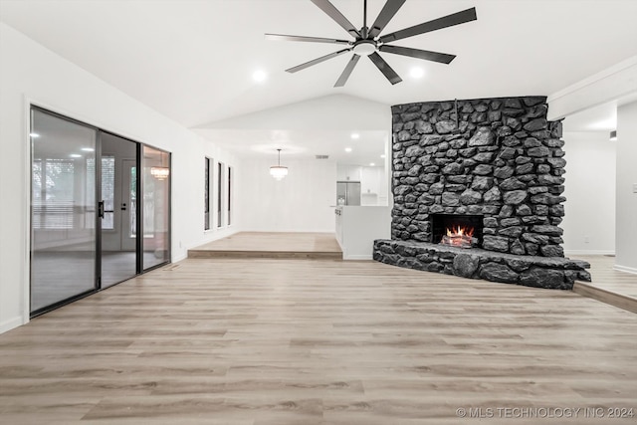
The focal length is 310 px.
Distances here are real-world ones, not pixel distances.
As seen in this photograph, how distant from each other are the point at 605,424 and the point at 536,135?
4.55 metres

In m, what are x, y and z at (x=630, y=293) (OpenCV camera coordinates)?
(3.64, 0.94, 3.64)

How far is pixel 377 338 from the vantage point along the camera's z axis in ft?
8.65

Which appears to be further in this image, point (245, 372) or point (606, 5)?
point (606, 5)

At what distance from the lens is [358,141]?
298 inches

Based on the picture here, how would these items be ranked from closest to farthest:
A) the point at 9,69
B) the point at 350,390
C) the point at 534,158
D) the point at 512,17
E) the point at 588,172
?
1. the point at 350,390
2. the point at 9,69
3. the point at 512,17
4. the point at 534,158
5. the point at 588,172

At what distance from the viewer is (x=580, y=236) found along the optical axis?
637 centimetres

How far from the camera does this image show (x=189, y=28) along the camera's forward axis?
3.37 meters

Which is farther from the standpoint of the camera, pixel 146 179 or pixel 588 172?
pixel 588 172

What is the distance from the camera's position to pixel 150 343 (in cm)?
251

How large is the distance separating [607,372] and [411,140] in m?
4.52

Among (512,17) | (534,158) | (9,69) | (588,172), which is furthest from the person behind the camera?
(588,172)

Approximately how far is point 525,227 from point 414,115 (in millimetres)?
2698

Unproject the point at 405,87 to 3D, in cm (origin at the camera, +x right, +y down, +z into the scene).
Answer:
(147, -211, 525)

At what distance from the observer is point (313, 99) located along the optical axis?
20.6ft

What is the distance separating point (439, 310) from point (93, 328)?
11.2 feet

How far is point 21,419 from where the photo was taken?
1.63 meters

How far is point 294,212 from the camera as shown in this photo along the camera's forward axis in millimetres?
10914

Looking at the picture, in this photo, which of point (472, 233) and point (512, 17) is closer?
point (512, 17)

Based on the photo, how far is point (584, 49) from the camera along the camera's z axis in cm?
361

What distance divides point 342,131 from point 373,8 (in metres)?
3.12

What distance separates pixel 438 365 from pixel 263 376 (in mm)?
1216

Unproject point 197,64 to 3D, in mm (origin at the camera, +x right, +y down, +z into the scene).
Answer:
(-1605, -1968, 4141)
